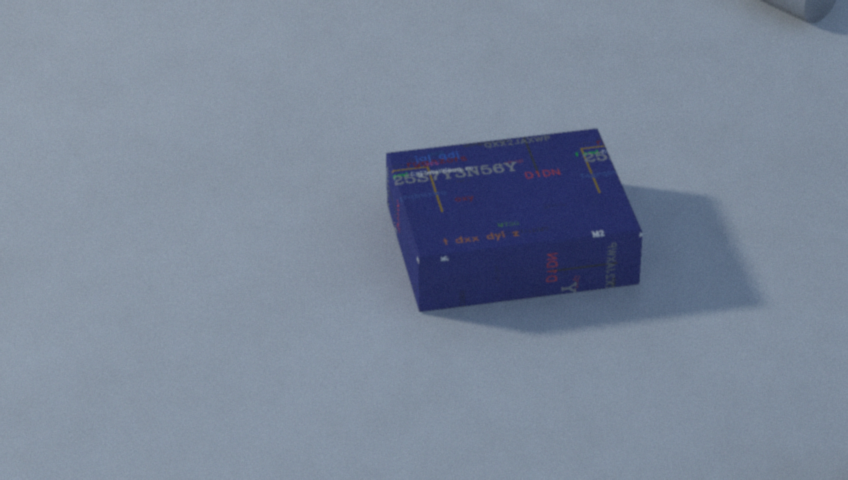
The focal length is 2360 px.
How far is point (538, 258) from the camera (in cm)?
89.1
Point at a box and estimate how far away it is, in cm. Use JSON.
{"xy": [512, 219], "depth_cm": 89.8}
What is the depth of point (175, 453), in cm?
83.6
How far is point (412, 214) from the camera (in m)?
0.901
